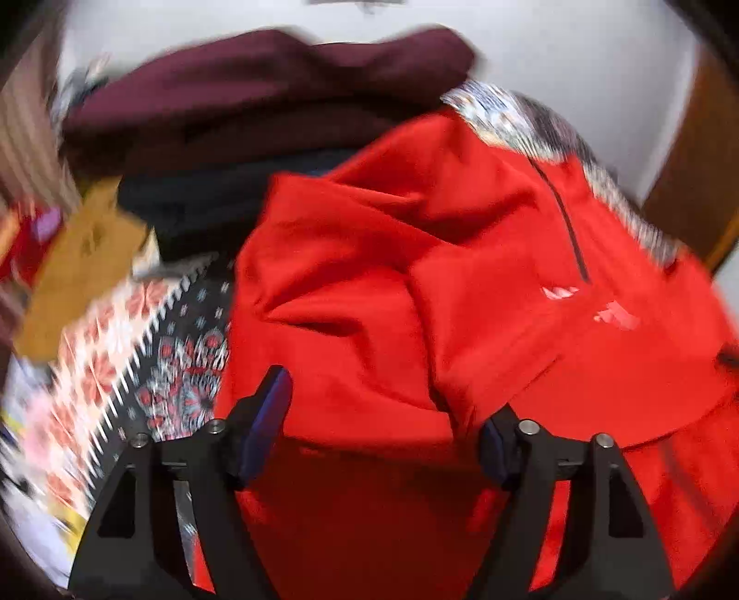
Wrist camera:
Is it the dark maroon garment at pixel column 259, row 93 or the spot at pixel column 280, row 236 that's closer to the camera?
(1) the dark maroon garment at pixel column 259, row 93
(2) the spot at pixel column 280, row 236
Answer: 1
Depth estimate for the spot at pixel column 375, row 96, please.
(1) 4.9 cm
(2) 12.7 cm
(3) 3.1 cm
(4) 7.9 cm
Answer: 2
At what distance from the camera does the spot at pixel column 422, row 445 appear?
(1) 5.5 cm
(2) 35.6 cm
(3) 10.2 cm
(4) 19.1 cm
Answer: 3
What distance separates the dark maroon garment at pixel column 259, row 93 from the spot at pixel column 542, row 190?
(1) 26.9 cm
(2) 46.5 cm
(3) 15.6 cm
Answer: 1
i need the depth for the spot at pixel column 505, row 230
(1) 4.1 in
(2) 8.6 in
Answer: 2
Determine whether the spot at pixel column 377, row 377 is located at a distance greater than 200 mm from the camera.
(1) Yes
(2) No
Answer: 2
